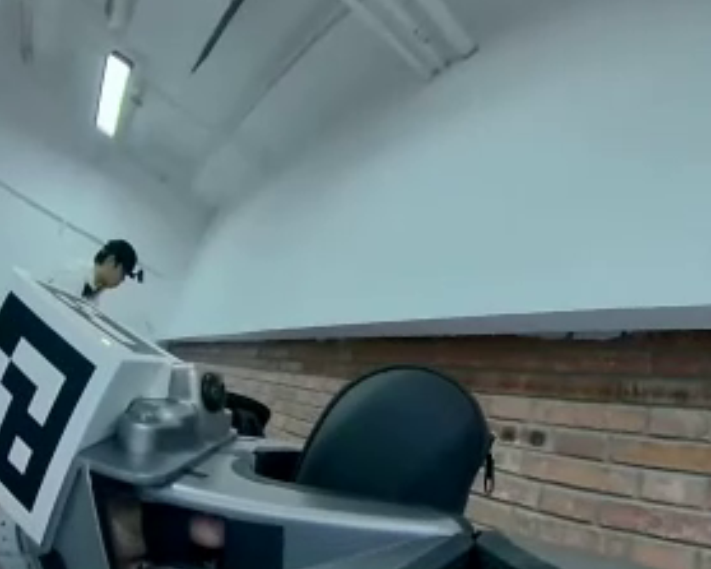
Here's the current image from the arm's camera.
point [261, 59] camera distance = 307 cm.
point [370, 340] camera distance = 137 cm.
point [182, 258] camera distance = 445 cm.
point [350, 353] camera distance = 144 cm.
point [437, 266] camera distance = 105 cm.
